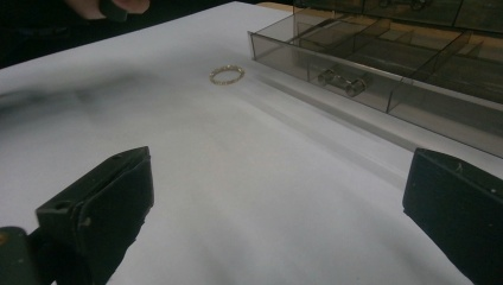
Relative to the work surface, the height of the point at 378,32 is 5.7 cm.
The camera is 14.5 cm above the work surface.
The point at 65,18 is 9.0 cm above the work surface.
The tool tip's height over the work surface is 6.6 cm.
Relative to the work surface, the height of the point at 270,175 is 0.0 cm.
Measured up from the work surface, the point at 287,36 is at 4.5 cm.
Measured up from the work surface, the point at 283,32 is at 4.9 cm.
